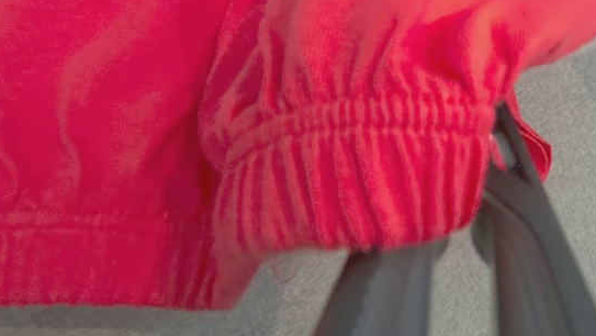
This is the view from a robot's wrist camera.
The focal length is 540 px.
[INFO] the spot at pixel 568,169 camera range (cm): 25.4
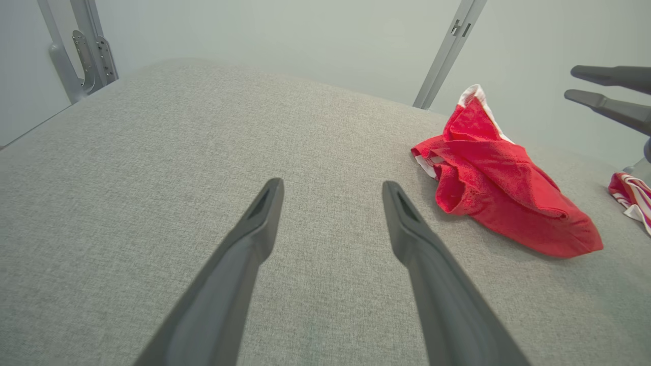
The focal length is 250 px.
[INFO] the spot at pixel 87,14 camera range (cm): 60.6
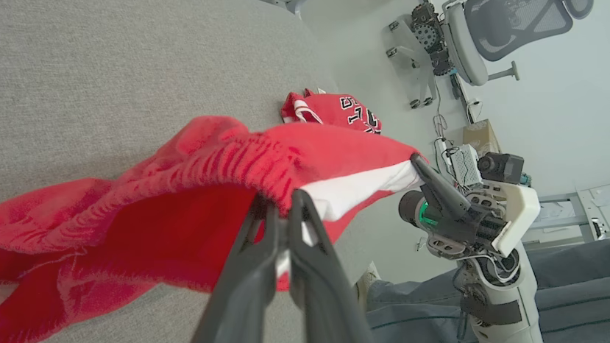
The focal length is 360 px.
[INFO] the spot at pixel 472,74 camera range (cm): 200.9
